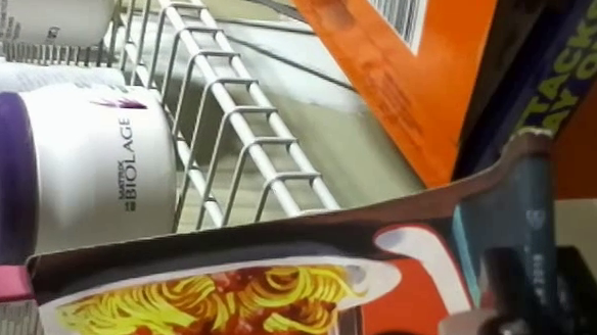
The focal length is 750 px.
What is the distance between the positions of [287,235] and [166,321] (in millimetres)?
37

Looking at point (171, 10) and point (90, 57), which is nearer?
point (171, 10)

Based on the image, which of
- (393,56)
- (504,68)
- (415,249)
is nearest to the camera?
(415,249)

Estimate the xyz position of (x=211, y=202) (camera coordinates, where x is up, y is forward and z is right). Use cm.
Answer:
(-1.8, 38.3, -4.3)

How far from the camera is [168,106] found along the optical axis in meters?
0.44

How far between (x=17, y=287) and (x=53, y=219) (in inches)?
3.88

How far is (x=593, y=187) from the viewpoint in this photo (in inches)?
11.90

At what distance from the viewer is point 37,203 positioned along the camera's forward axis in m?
0.39

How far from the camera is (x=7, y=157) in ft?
1.26

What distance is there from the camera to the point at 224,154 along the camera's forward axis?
0.39m

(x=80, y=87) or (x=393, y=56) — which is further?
(x=80, y=87)

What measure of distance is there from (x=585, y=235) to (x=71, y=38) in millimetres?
354

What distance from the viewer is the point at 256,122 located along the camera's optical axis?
409 millimetres

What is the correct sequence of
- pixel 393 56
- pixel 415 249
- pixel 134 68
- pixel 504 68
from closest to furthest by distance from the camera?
pixel 415 249 < pixel 504 68 < pixel 393 56 < pixel 134 68

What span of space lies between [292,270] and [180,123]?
246 mm

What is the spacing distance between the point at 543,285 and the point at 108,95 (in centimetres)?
32.1

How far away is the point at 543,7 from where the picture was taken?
0.22m

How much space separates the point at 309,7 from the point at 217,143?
0.260 feet

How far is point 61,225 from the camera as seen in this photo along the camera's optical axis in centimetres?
39.4

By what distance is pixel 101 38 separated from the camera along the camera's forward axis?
0.52 metres

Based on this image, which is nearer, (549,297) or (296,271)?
(549,297)

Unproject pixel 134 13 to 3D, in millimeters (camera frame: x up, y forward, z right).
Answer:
(95, 491, -100)

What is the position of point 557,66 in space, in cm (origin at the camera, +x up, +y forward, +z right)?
(3.3, 24.0, 8.5)
